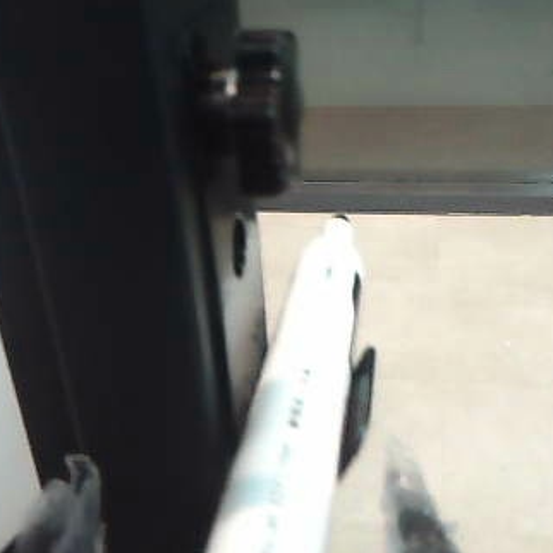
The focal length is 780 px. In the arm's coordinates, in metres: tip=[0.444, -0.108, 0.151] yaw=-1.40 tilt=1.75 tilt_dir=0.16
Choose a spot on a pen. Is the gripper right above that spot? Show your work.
Pen: pixel (301, 368)
Going straight down, the gripper lands at: (242, 517)
Gap right in the picture ≈ 0.007 m
Gap up in the picture ≈ 0.029 m
Picture right, in the arm's axes = (cos(yaw), sin(yaw)) = (cos(-1.40), sin(-1.40)) = (0.170, -0.985)
Picture up, in the arm's axes = (-sin(yaw), cos(yaw)) = (0.985, 0.170)
Move = gap right × picture right + gap up × picture up = 0.007 × (0.170, -0.985) + 0.029 × (0.985, 0.170) = (0.030, -0.002) m
Target = tip + move = (0.444, -0.108) + (0.030, -0.002) = (0.474, -0.110) m
Distance to move = √(0.030² + (-0.002)²) = 0.030 m
Lined up (within 0.02 m)? 0.030 ≥ 0.02, so no
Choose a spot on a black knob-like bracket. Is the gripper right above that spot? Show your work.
Black knob-like bracket: pixel (253, 102)
Going straight down, the gripper lands at: (242, 517)
Gap right in the picture ≈ 0.003 m
Gap up in the picture ≈ 0.017 m
Picture right, in the arm's axes = (cos(yaw), sin(yaw)) = (cos(-1.40), sin(-1.40)) = (0.170, -0.985)
Picture up, in the arm's axes = (-sin(yaw), cos(yaw)) = (0.985, 0.170)
Move = gap right × picture right + gap up × picture up = 0.003 × (0.170, -0.985) + 0.017 × (0.985, 0.170) = (0.017, 0.000) m
Target = tip + move = (0.444, -0.108) + (0.017, 0.000) = (0.461, -0.108) m
Distance to move = √(0.017² + 0.000²) = 0.017 m
Lined up (within 0.02 m)? 0.017 < 0.02, so yes
